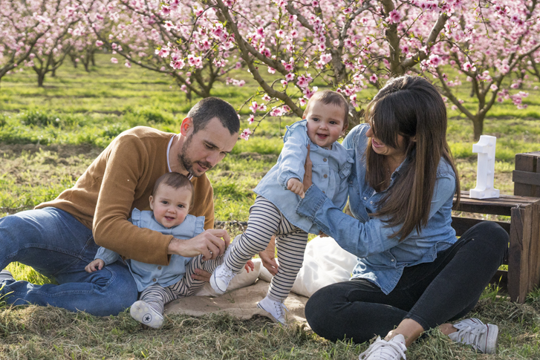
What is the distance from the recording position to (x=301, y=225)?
113 inches

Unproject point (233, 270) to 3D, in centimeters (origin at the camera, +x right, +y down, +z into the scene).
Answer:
(-18, 45, 310)

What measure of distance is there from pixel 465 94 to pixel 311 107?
14.1 m

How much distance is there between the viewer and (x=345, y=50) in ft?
24.8

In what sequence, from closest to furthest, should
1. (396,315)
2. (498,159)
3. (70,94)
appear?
1. (396,315)
2. (498,159)
3. (70,94)

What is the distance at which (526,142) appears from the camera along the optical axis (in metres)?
9.07

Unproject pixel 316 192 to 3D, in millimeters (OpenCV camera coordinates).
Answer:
(208, 57, 2809)

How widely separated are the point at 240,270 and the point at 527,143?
695cm

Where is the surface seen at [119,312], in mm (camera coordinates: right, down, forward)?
(-742, 654, 3130)

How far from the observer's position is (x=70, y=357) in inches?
104

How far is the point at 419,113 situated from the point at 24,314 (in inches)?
81.1

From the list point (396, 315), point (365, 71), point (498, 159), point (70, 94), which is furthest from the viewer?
point (70, 94)

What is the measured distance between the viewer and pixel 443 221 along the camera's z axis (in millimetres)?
2932

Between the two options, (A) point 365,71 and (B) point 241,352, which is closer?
(B) point 241,352

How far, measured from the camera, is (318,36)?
4.58 meters

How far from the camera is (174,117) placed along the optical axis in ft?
32.5

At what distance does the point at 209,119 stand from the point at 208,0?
4.97ft

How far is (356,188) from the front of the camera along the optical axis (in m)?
3.15

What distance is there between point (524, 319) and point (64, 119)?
25.4 ft

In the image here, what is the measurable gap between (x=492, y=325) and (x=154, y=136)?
190 centimetres

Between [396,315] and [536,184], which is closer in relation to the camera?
[396,315]

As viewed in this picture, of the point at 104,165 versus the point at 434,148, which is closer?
the point at 434,148

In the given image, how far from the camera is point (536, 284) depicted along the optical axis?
11.2 feet
